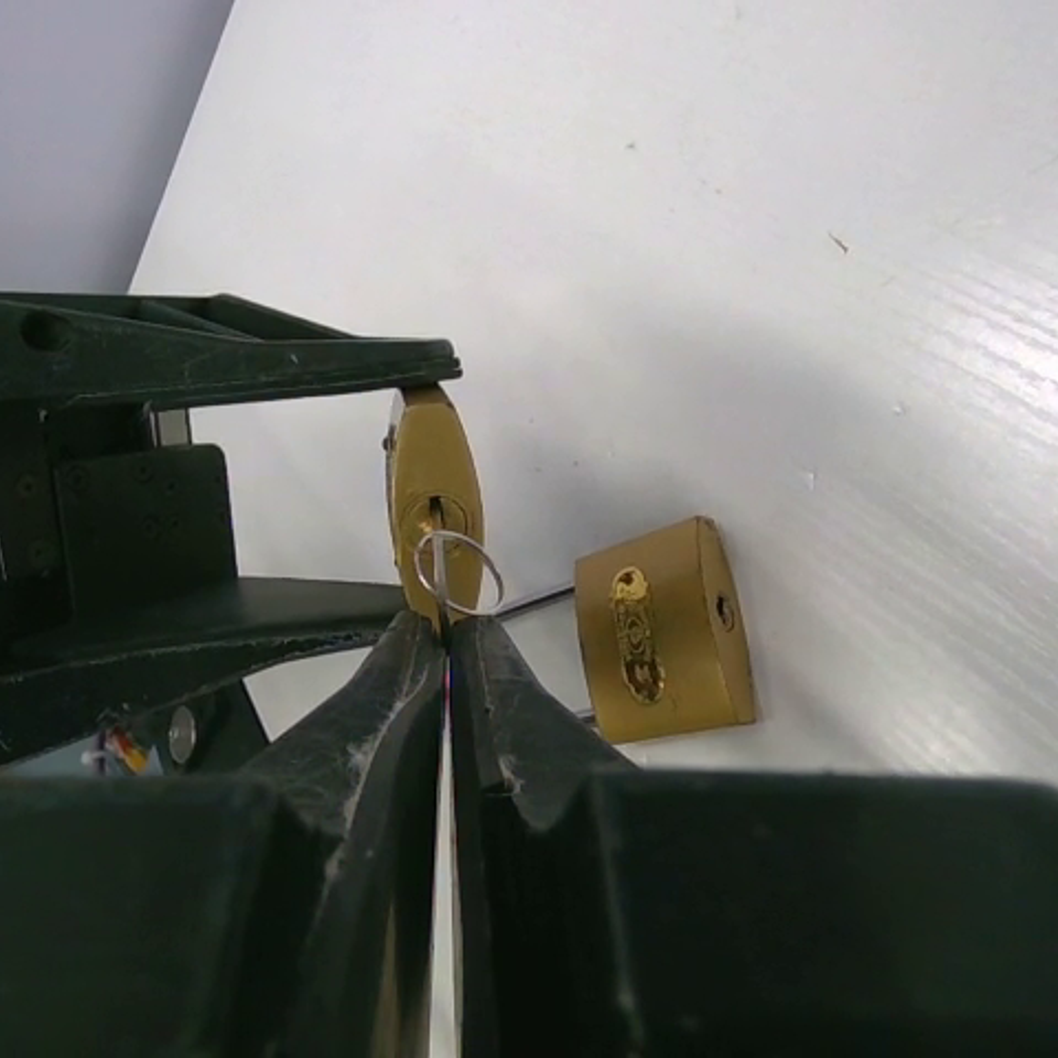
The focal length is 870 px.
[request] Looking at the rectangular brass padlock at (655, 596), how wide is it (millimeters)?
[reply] 47 millimeters
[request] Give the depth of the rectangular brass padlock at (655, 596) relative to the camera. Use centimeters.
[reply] 23.8 centimeters
